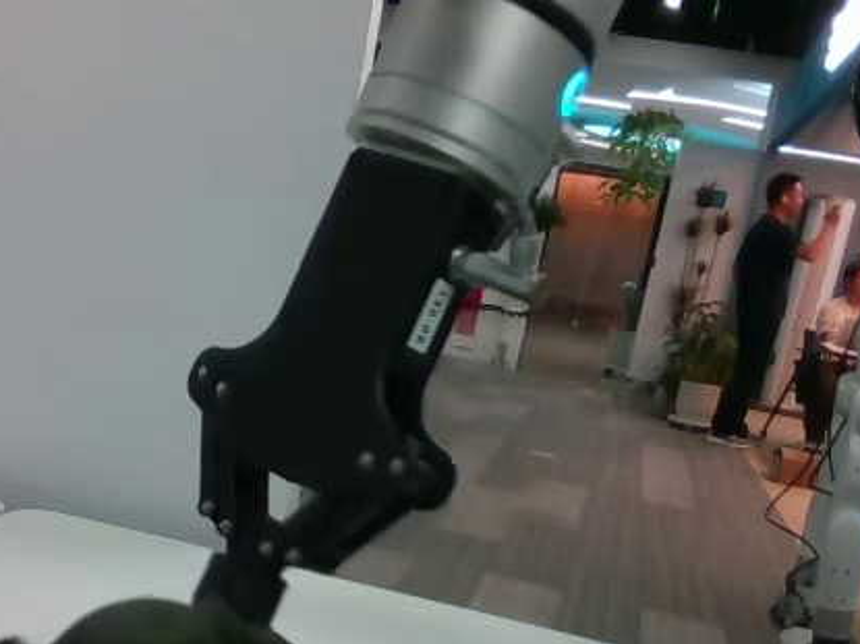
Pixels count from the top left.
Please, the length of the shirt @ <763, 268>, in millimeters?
448

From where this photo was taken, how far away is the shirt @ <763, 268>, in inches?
198.1

